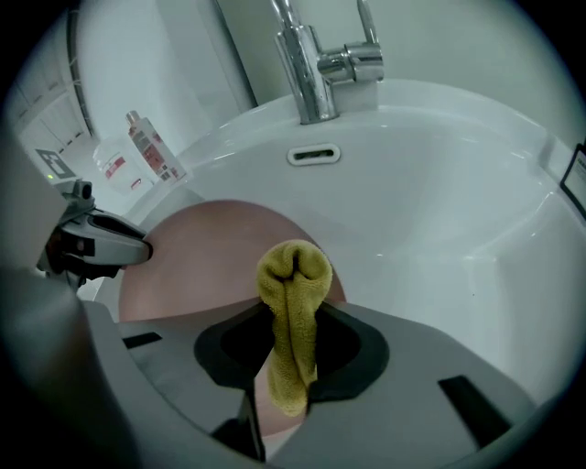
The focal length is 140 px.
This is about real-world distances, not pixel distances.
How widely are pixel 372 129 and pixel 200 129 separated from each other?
373mm

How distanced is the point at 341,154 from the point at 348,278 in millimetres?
136

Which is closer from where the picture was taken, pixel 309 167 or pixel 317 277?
pixel 317 277

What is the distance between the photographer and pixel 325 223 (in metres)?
0.17

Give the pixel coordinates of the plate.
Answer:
(206, 257)

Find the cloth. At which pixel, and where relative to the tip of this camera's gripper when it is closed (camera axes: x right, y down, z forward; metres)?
[291,285], offset (0.005, -0.020, -0.025)

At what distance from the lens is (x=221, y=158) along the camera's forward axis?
0.17m

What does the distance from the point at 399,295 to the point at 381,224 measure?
3.33 inches

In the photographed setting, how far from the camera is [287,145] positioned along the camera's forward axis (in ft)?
0.43

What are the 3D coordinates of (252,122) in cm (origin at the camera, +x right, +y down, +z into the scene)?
(-7.3, -19.1, 19.8)

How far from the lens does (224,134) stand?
22.8 cm

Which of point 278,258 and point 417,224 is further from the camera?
point 417,224

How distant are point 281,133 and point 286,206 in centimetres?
9.1

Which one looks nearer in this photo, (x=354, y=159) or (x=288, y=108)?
(x=354, y=159)

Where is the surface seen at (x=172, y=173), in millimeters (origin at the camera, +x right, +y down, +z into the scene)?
(-298, -144, 259)

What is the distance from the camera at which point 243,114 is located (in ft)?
0.65

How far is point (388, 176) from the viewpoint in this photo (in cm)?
10.9

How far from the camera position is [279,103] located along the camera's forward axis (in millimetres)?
166

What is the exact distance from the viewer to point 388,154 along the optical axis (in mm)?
98
